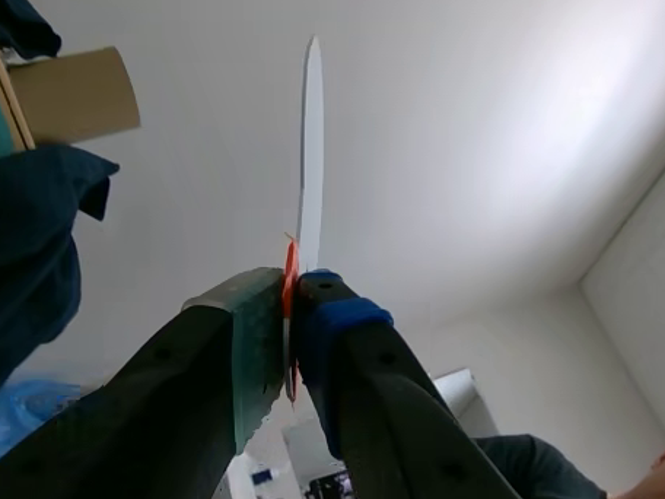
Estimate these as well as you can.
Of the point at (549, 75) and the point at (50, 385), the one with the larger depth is the point at (50, 385).
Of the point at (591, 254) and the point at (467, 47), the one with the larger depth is the point at (591, 254).
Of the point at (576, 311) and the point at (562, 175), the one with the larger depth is the point at (576, 311).
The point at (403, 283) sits 206 centimeters from the camera.
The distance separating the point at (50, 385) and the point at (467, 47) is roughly 158 centimeters.
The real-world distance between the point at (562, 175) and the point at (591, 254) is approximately 74 centimeters.
